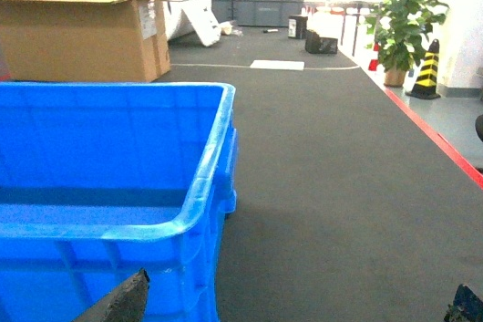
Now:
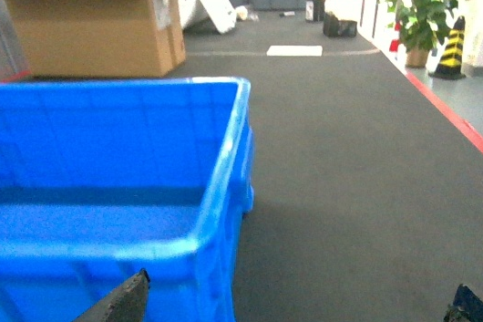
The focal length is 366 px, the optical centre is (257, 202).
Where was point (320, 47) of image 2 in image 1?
[302, 63]
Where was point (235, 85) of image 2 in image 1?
[220, 88]
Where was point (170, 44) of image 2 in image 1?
[155, 53]
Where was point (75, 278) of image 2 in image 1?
[60, 262]
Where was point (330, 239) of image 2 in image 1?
[310, 240]
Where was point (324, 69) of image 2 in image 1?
[306, 83]
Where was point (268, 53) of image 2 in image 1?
[251, 66]
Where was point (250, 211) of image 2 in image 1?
[232, 212]
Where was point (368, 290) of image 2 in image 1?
[347, 287]
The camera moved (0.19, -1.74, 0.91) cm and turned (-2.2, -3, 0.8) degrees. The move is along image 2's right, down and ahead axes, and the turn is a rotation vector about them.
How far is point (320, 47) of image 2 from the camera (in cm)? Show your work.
In image 1: (302, 63)
Lens distortion: small
Corrected for the turn = (302, 63) rotated by (2.2, 3, -0.8) degrees = (320, 45)
Parallax in y = 45 - 47 = -2 px, too small to triangulate
Estimated depth ≈ 149.1 cm
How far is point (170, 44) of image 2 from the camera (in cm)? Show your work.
In image 1: (155, 53)
Lens distortion: small
Corrected for the turn = (155, 53) rotated by (2.2, 3, -0.8) degrees = (172, 40)
Parallax in y = 40 - 44 = -4 px, too small to triangulate
Estimated depth ≈ 120.0 cm
